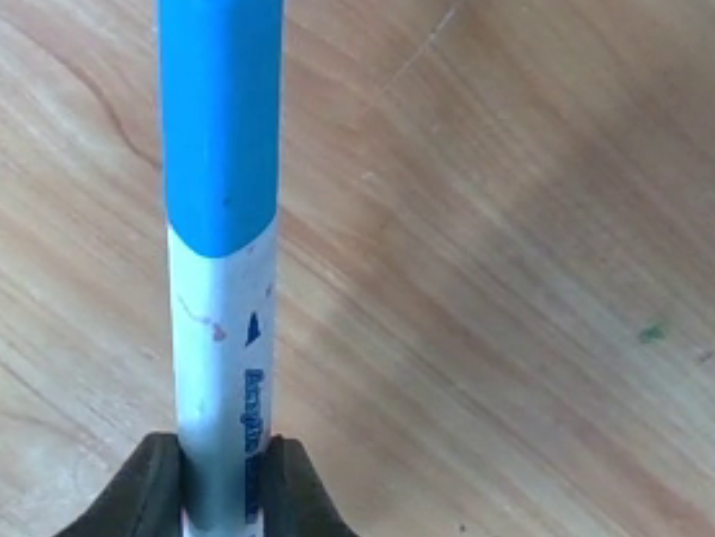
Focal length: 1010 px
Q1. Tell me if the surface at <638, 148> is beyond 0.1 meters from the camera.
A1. Yes

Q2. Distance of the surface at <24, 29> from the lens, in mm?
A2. Approximately 158 millimeters

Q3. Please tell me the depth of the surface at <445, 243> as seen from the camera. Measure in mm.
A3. Approximately 164 millimeters

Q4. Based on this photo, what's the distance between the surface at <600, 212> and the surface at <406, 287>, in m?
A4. Approximately 0.033 meters

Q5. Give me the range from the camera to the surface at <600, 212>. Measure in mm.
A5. Approximately 157 millimeters

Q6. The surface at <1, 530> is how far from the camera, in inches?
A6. Approximately 8.5 inches

